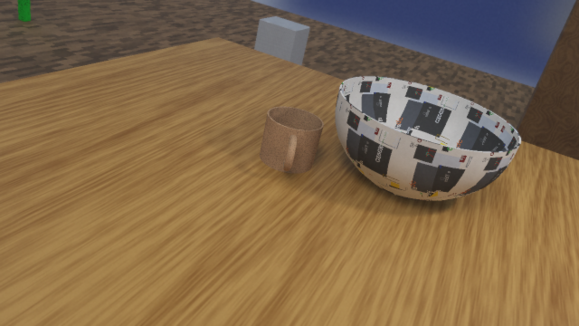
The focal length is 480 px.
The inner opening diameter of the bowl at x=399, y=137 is 0.236 metres.
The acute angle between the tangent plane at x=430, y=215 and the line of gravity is 90 deg.
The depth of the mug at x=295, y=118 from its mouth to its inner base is 0.061 metres.
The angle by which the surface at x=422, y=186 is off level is 58 deg.
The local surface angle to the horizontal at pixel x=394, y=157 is 79 deg.
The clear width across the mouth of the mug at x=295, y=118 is 0.072 metres.
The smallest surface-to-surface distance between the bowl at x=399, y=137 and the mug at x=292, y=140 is 0.016 metres.
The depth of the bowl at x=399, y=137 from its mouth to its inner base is 0.107 metres.
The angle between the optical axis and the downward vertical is 63 deg.
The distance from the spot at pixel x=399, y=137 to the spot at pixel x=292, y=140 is 0.129 metres.
